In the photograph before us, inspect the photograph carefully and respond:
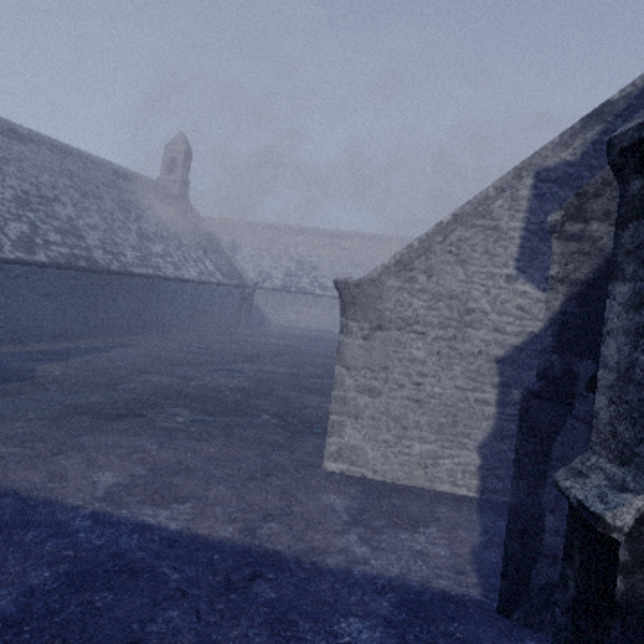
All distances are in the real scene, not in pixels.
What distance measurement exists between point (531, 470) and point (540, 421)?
500 millimetres

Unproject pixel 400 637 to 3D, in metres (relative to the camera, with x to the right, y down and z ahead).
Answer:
(0.73, 2.80, 5.78)

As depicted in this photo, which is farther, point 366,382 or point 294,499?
point 366,382

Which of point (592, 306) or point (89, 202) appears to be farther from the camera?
point (89, 202)

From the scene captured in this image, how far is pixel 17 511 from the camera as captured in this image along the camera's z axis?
746cm

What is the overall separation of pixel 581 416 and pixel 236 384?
43.2 feet

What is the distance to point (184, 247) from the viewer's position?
1334 inches

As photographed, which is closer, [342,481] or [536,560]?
[536,560]

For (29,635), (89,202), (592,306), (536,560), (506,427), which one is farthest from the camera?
(89,202)

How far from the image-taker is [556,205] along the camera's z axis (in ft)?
31.3

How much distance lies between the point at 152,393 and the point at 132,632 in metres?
10.2

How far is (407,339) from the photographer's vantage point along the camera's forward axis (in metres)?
10.1

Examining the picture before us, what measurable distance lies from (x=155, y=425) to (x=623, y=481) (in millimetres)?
10540

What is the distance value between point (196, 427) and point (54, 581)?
6327 mm

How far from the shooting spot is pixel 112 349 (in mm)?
22009

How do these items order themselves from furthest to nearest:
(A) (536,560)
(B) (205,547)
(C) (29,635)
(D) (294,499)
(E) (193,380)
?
1. (E) (193,380)
2. (D) (294,499)
3. (B) (205,547)
4. (A) (536,560)
5. (C) (29,635)

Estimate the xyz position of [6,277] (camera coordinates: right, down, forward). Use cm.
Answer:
(-1039, -161, 1935)

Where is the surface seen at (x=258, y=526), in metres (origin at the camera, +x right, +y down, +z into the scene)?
(-0.79, 2.49, 7.86)

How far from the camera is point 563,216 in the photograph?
232 inches

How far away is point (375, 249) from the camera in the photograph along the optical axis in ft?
169

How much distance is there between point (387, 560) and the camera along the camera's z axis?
288 inches

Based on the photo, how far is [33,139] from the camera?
27.1m

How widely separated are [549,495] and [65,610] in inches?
181
